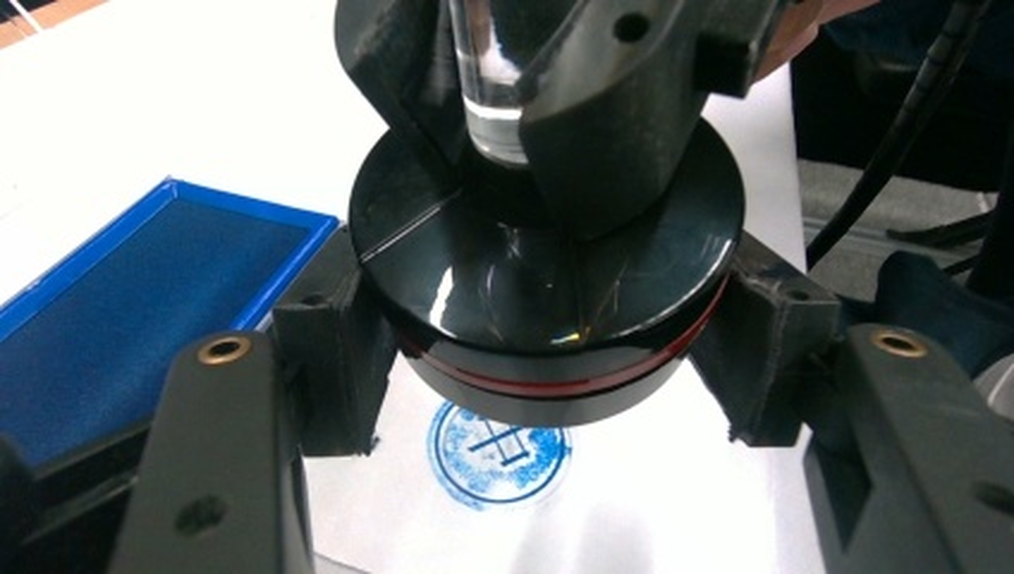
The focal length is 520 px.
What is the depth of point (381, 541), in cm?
14.1
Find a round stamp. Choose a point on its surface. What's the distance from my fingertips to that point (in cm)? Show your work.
Where the fingertips would meet: at (530, 265), depth ≈ 10.8 cm
Round stamp: at (498, 460), depth ≈ 15.7 cm
Ahead = object depth - fingertip depth = 15.7 - 10.8 = 4.9 cm
Right of the fingertips ≈ -0.7 cm
Down from the fingertips ≈ 5.7 cm
Total distance = √(ahead² + right² + down²) = √(4.9² + (-0.7)² + 5.7²) = 7.5 cm
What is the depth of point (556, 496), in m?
0.150
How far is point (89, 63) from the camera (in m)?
0.336
